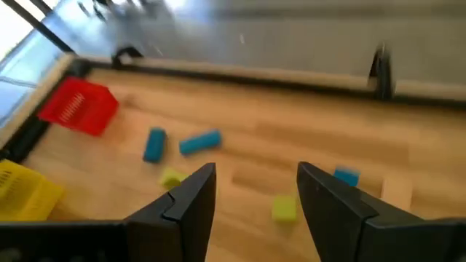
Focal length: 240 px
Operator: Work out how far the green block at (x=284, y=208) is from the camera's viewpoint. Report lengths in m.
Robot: I'd say 0.327 m.
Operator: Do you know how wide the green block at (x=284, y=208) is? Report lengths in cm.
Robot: My estimate is 3.2 cm.
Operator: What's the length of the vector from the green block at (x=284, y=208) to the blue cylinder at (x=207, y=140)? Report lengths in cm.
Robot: Best guess: 17.0 cm.
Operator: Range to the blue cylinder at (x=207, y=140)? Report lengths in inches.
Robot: About 16.2 in.
